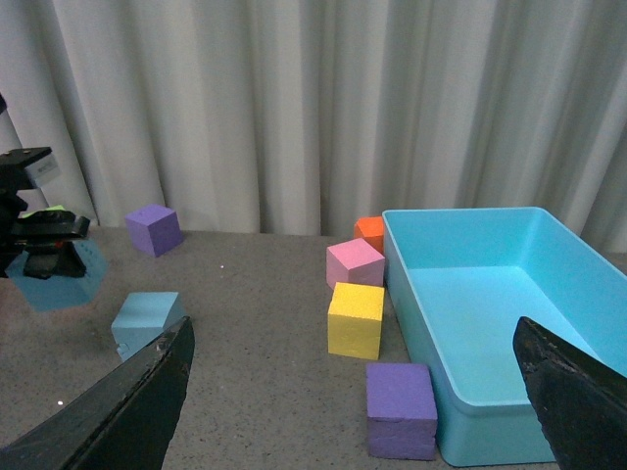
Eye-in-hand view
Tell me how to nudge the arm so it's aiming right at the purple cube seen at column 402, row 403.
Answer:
0.067 meters right, 0.220 meters down
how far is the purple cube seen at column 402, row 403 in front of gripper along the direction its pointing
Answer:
around 0.143 meters
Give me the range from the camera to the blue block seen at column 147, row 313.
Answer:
around 0.431 meters
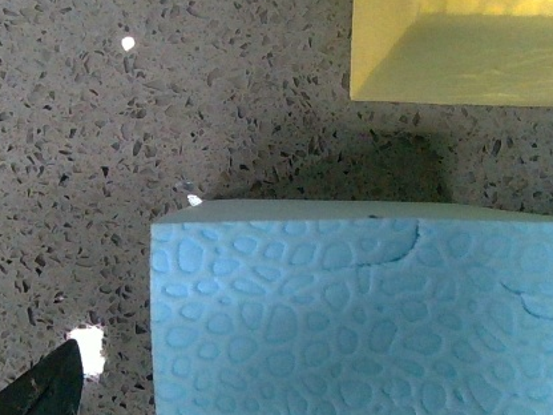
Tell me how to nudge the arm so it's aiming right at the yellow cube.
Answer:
0.020 meters right, 0.062 meters up
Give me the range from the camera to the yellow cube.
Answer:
around 0.060 meters
